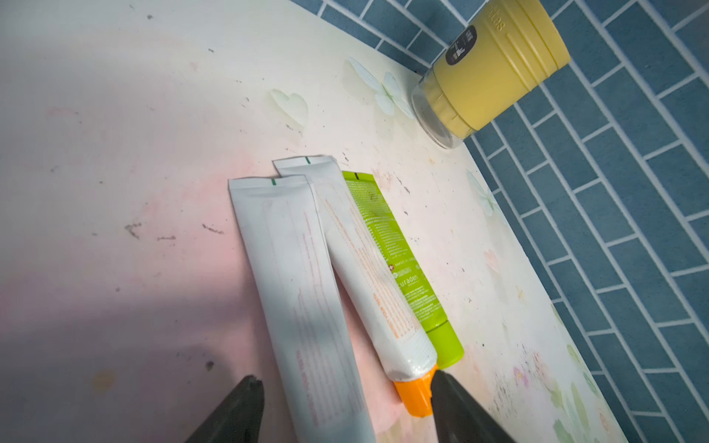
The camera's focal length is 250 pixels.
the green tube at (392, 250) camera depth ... 18.6 centimetres.
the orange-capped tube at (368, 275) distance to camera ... 15.5 centimetres.
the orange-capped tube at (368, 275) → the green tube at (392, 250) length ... 3.9 centimetres.
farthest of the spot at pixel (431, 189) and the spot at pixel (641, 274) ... The spot at pixel (641, 274).
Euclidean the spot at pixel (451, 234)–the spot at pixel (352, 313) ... 18.2 centimetres.
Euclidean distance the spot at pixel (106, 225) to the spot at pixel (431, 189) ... 29.2 centimetres.
